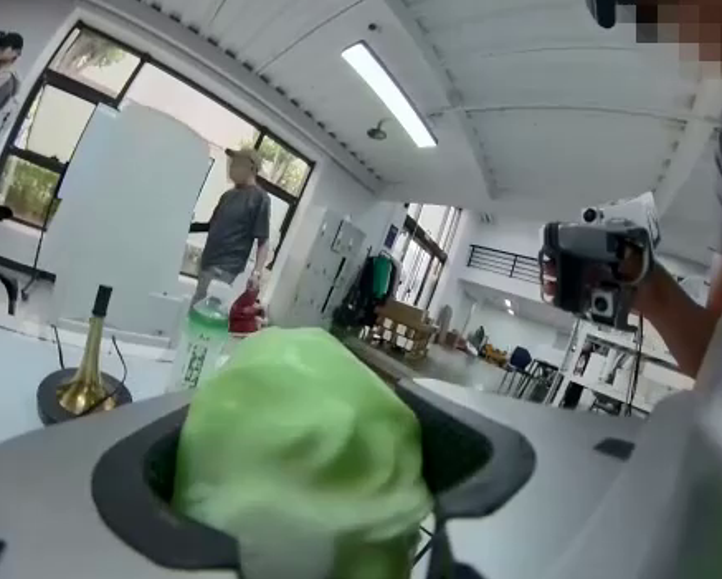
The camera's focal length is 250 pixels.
Q: What's the z-distance of the spot at pixel (291, 154) from the camera?
A: It's roughly 3.19 m from the lens.
Q: Is the spot at pixel (108, 373) more in the foreground than the spot at pixel (524, 310)?
A: Yes.
Q: How far is the spot at pixel (152, 373) from where the picture was taken?
A: Close to 0.35 m.
Q: How far off is the spot at pixel (532, 293) from whoever took this picture?
A: 7.34 m.
Q: How far into the scene is the spot at pixel (332, 106), counting from the camera?
A: It's 2.45 m away.
Q: Would the spot at pixel (232, 252) be more than 2.2 m from the camera in this shot?
A: No.
Q: What is the true 3D distance from the spot at pixel (108, 373) to the spot at pixel (232, 252)?
A: Roughly 1.31 m.
